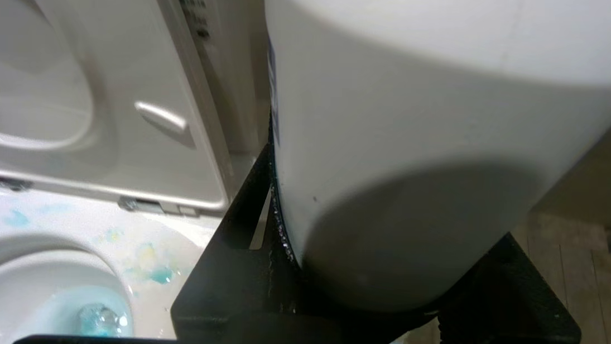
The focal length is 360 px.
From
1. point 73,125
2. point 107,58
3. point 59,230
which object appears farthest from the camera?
point 59,230

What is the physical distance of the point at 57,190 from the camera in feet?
1.501

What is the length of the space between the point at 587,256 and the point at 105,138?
3.526 ft

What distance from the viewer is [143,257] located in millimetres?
440

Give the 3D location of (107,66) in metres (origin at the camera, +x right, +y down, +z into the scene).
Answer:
(-0.143, -0.077, 0.266)

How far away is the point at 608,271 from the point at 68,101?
1145mm

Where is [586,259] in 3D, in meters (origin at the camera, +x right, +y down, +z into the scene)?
(0.709, 0.221, 0.872)

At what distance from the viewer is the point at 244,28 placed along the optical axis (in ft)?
1.015

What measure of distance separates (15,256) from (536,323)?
593 millimetres

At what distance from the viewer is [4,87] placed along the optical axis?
327mm

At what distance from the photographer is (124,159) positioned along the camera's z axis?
0.374 metres

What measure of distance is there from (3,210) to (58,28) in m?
0.334

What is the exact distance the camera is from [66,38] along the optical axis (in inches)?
9.58

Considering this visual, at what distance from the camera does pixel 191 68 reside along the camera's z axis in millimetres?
271

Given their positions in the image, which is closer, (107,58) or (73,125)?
(107,58)

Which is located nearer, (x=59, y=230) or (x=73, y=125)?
(x=73, y=125)

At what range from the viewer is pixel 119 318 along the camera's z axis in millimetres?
566

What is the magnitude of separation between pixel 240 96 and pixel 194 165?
0.083m

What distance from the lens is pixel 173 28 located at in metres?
0.241

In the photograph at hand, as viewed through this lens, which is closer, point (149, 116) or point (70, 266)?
point (149, 116)

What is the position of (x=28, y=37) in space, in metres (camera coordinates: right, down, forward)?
(-0.210, -0.103, 0.281)

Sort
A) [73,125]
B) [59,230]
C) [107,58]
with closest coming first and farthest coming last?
1. [107,58]
2. [73,125]
3. [59,230]

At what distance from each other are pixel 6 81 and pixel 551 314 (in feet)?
1.353
